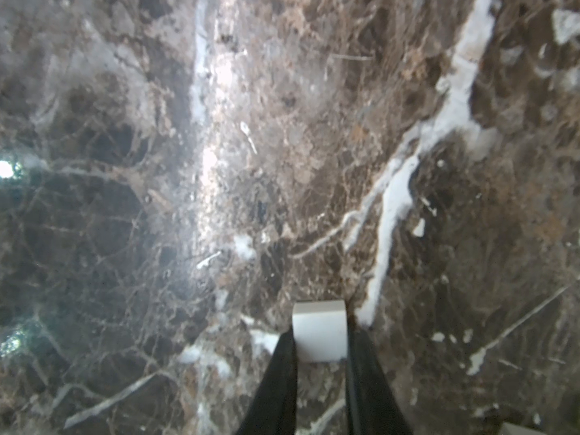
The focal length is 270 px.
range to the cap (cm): 9
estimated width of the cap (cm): 2
